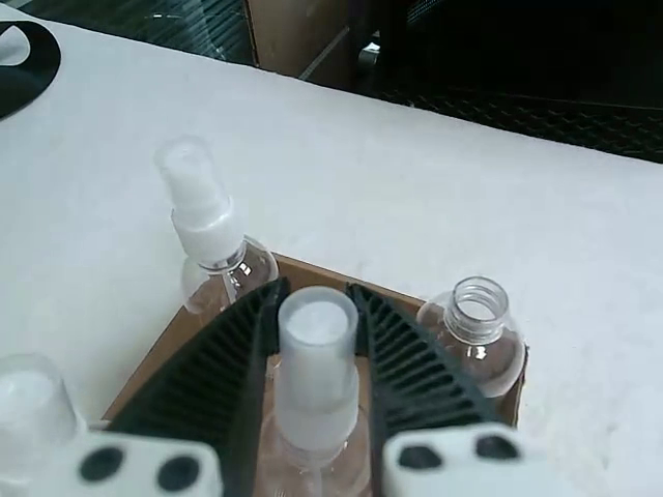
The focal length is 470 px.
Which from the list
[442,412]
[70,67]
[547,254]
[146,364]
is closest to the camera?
[442,412]

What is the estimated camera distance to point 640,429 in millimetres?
244

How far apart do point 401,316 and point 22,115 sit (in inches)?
18.57

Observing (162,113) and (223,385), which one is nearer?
(223,385)

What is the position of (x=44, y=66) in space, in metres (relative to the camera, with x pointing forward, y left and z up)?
(0.473, 0.299, 0.185)

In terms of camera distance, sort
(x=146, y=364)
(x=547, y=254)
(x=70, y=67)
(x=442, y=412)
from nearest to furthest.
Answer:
(x=442, y=412)
(x=146, y=364)
(x=547, y=254)
(x=70, y=67)

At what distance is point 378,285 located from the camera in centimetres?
30.3

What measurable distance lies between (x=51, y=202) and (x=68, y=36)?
0.30m

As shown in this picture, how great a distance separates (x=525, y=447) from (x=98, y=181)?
380 mm

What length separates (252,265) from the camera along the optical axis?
0.19m

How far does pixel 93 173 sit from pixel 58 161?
0.04 metres

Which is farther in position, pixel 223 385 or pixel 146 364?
pixel 146 364

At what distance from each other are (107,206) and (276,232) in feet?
0.43

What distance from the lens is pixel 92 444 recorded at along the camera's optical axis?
0.248 ft

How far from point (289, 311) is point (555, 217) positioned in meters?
0.29

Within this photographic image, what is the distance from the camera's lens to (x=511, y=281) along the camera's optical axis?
1.011 ft

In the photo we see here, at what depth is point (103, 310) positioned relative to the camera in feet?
0.95

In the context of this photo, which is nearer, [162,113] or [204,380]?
[204,380]

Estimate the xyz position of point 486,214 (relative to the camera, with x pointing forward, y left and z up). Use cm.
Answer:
(34.8, -10.9, 2.5)

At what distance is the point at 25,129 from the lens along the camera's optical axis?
0.42 m

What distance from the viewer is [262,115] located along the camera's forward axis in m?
0.44

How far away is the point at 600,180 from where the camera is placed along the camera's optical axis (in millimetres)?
369

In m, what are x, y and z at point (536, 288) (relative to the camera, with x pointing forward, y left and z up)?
(0.304, -0.128, -0.026)
